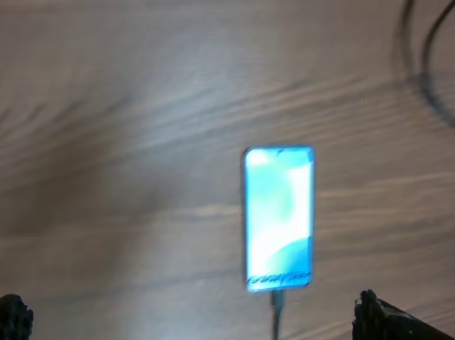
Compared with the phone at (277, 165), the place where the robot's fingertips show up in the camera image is lower.
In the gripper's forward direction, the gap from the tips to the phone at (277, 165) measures 268 mm.
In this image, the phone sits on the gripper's right.
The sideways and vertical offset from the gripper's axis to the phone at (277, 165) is 87 mm to the right and 64 mm down.
